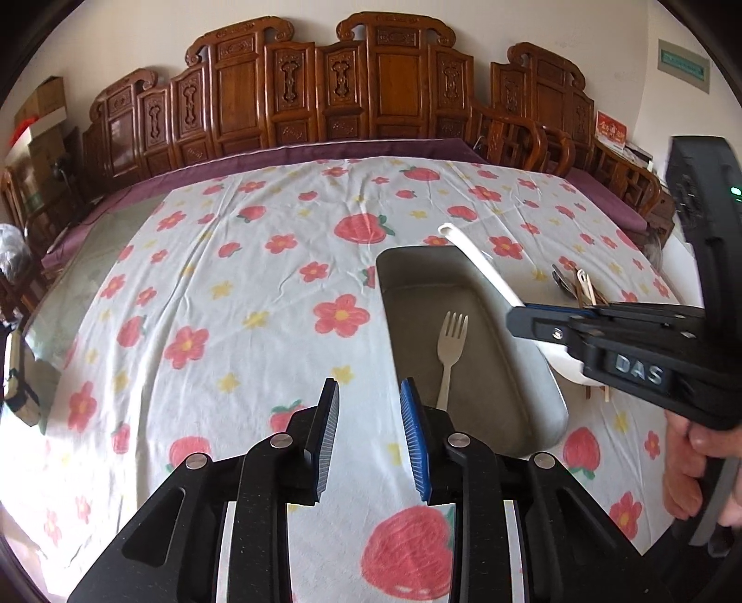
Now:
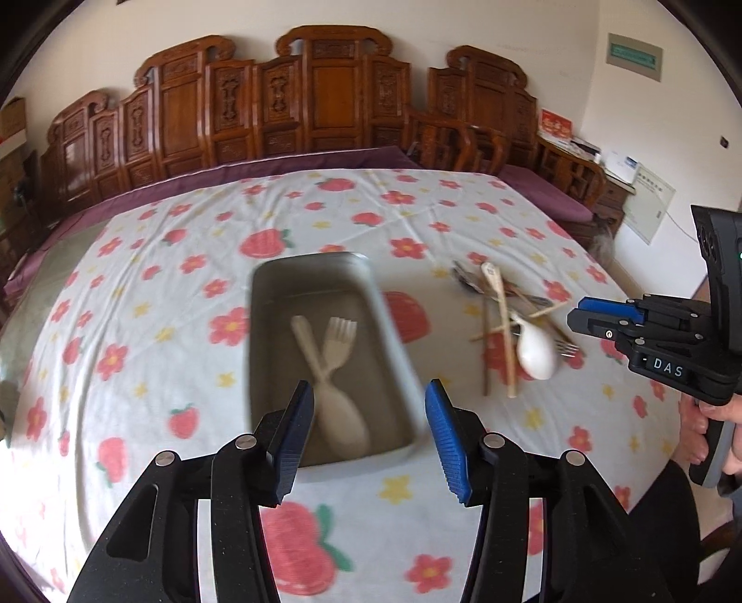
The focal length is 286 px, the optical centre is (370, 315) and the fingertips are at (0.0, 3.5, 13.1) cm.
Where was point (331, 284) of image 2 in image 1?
[447, 278]
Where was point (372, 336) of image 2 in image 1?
[491, 334]
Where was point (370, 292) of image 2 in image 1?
[488, 289]
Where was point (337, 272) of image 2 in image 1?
[456, 266]
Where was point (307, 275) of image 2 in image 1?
[427, 266]
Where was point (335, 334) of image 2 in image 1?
[451, 330]
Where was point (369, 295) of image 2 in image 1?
[487, 292]
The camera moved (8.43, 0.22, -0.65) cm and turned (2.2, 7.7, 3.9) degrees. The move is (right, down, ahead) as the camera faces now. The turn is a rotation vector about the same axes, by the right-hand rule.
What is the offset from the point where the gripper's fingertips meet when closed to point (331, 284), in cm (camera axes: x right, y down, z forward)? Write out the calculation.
Same point in image 1: (447, 278)
Lens distortion: small
Corrected for the turn = (447, 278) rotated by (-2.2, -7.7, -3.9) degrees = (405, 286)
Disparity in x = 405 − 331 = 74 px
Pixels from centre = 405 − 370 = 35 px
Depth = (focal length × move right − pixels from centre × move ahead) ÷ disparity = (286 × 8.43 − 35 × (-0.65)) ÷ 74 = (2410.98 − (-22.75)) ÷ 74 = 2433.73 ÷ 74 = 32.9 cm
Right of the camera = (x − centre x) × depth ÷ focal length = (331 − 370) × 32.9 ÷ 286 = -4.5 cm
Down from the camera = (y − centre y) × depth ÷ focal length = (284 − 315) × 32.9 ÷ 286 = -3.6 cm
From the fingertips = (right, down, depth) − fingertips = (-4.5, -3.6, 32.9) − (0.0, 3.5, 13.1) = (-4.5, -7.1, 19.8) cm
If I closed now, would that point be between the fingertips? no
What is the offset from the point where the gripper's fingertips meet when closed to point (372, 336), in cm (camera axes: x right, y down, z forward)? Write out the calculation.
Same point in image 1: (491, 334)
Lens distortion: too large to triangulate
Estimated depth ≈ 29.0 cm
Right of the camera = (x − centre x) × depth ÷ focal length = (372 − 370) × 29.0 ÷ 286 = 0.2 cm
Down from the camera = (y − centre y) × depth ÷ focal length = (336 − 315) × 29.0 ÷ 286 = 2.1 cm
From the fingertips = (right, down, depth) − fingertips = (0.2, 2.1, 29.0) − (0.0, 3.5, 13.1) = (0.2, -1.4, 15.9) cm
If I closed now, would that point be between the fingertips? no
